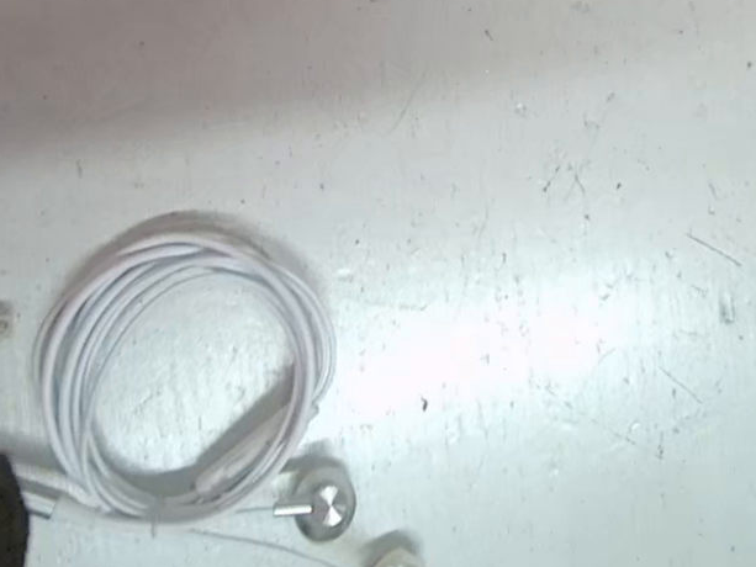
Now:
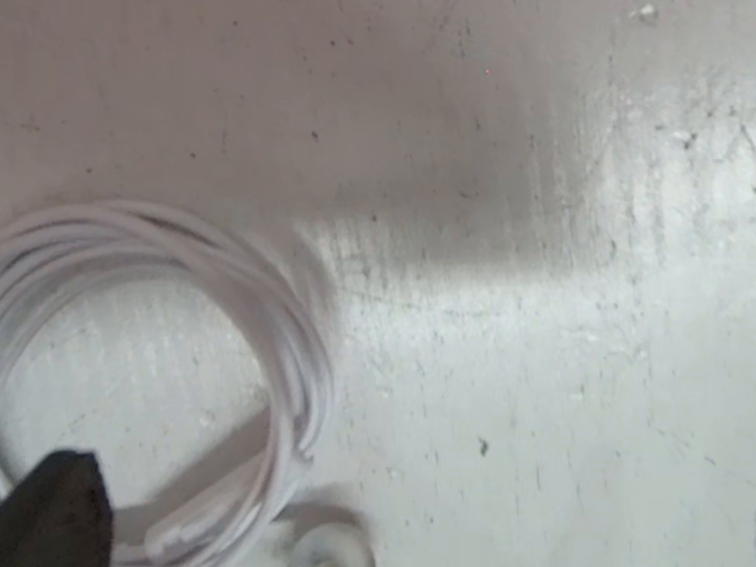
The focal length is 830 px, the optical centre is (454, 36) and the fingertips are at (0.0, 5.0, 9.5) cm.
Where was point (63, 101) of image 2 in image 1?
[160, 168]
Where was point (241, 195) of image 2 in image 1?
[272, 229]
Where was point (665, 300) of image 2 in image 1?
[536, 291]
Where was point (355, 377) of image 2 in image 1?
[342, 357]
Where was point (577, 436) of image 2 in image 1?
[484, 393]
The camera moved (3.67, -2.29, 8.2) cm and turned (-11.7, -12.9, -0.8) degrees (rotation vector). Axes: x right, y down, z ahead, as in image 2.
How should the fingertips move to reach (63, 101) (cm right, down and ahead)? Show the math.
Same point in image 1: (160, 168)
Lens distortion: small
Corrected for the turn = (160, 168) rotated by (11.7, 12.9, 0.8) degrees = (360, -8)
Disparity in x = 360 − 63 = 297 px
Pixels from centre = 360 − 454 = -94 px
Depth = (focal length × move right − pixels from centre × move ahead) ÷ disparity = (830 × 3.67 − (-94) × 8.2) ÷ 297 = (3046.1 − (-770.8)) ÷ 297 = 3816.9 ÷ 297 = 12.9 cm
Right of the camera = (x − centre x) × depth ÷ focal length = (63 − 454) × 12.9 ÷ 830 = -6.1 cm
Down from the camera = (y − centre y) × depth ÷ focal length = (101 − 36) × 12.9 ÷ 830 = 1.0 cm
From the fingertips = (right, down, depth) − fingertips = (-6.1, 1.0, 12.9) − (0.0, 5.0, 9.5) = (-6.1, -4.0, 3.4) cm
Between the fingers? no
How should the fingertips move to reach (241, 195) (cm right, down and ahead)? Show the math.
Same point in image 1: (272, 229)
Lens distortion: small
Corrected for the turn = (272, 229) rotated by (11.7, 12.9, 0.8) degrees = (463, 52)
Disparity in x = 463 − 241 = 222 px
Pixels from centre = 463 − 454 = 9 px
Depth = (focal length × move right − pixels from centre × move ahead) ÷ disparity = (830 × 3.67 − 9 × 8.2) ÷ 222 = (3046.1 − 73.8) ÷ 222 = 2972.3 ÷ 222 = 13.4 cm
Right of the camera ≈ -3.5 cm
Down from the camera ≈ 2.4 cm
From the fingertips = (right, down, depth) − fingertips = (-3.5, 2.4, 13.4) − (0.0, 5.0, 9.5) = (-3.5, -2.6, 3.9) cm
Between the fingers? no
